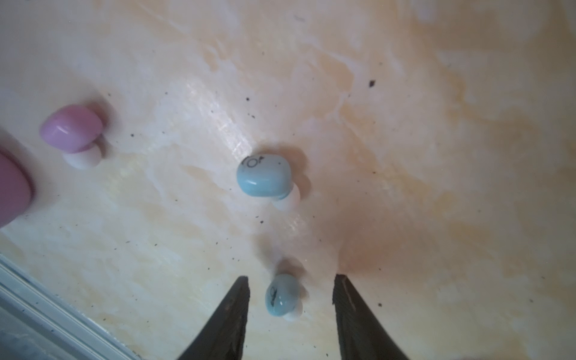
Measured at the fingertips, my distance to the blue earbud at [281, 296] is 10 millimeters.
